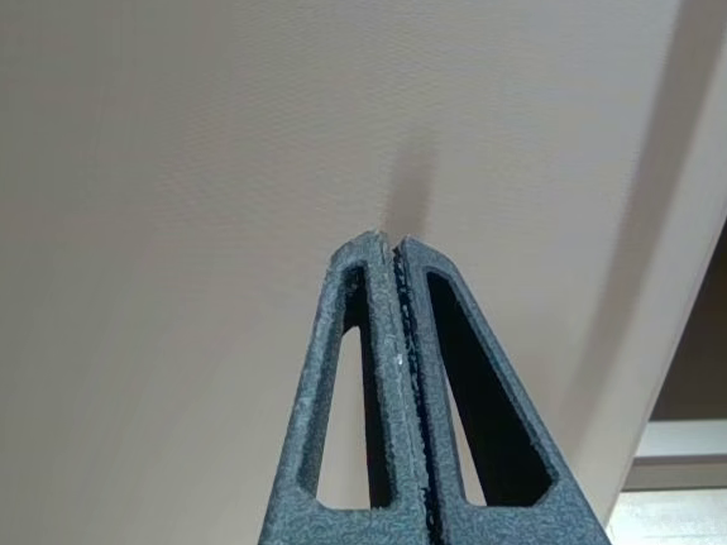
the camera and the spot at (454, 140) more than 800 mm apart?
no
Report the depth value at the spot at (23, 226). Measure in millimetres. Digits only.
533
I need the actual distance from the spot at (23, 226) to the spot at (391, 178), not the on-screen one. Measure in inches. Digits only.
9.7
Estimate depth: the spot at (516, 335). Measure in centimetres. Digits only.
64.5
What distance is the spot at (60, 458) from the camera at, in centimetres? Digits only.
68.0
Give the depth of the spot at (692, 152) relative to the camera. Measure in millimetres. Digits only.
559
